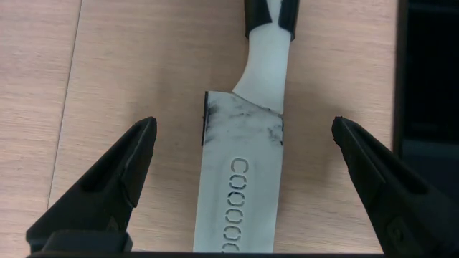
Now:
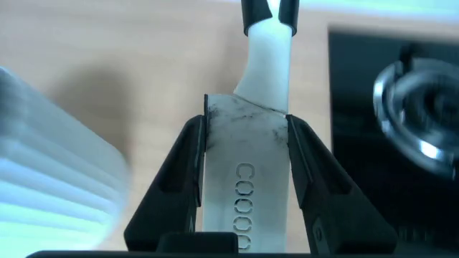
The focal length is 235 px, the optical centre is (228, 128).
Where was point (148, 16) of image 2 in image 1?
out of view
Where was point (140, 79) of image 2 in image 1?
out of view
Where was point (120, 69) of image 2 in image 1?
out of view
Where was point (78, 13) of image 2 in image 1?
out of view
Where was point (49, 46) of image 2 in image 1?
out of view
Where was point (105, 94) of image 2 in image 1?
out of view
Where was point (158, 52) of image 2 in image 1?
out of view
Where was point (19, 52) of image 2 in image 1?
out of view
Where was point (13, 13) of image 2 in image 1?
out of view
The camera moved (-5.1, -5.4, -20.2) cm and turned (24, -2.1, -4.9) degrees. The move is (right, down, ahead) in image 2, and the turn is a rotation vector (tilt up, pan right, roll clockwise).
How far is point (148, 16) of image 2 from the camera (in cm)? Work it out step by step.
Same point in image 1: out of view, so can't triangulate
Estimated depth: about 49.8 cm
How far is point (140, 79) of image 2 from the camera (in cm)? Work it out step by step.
Same point in image 1: out of view, so can't triangulate
Estimated depth: about 42.1 cm
